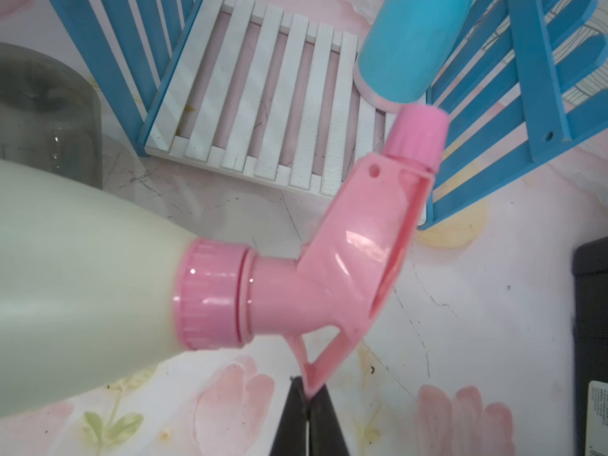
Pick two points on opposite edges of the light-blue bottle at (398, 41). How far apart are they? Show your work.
Actual span ≈ 7.5 cm
Edge pixels: (371, 28), (443, 63)
Span in pixels = √((443 − 371)² + (63 − 28)²) = 80 px
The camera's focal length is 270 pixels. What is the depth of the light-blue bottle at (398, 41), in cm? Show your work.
Depth = focal length × actual span / span in pixels = 270 × 7.5 / 80 = 25.3 cm
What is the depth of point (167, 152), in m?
0.238
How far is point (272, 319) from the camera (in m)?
0.074
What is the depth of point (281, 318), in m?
0.074
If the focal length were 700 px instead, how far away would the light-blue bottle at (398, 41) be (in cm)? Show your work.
Depth = focal length × actual span / span in pixels = 700 × 7.5 / 80 = 65.6 cm
